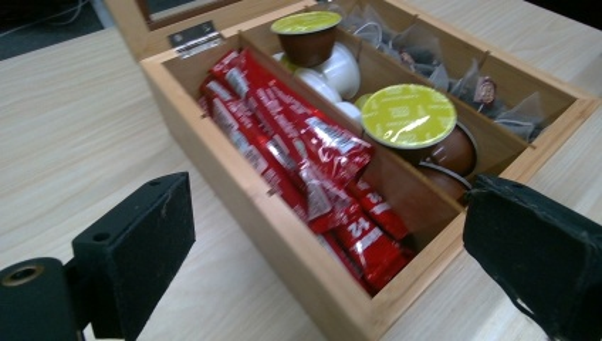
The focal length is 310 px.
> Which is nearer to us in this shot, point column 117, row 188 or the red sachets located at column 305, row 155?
The red sachets located at column 305, row 155
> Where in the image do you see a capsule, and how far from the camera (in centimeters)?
column 409, row 118, 17.9 cm
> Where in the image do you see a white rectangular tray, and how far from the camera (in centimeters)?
Not found
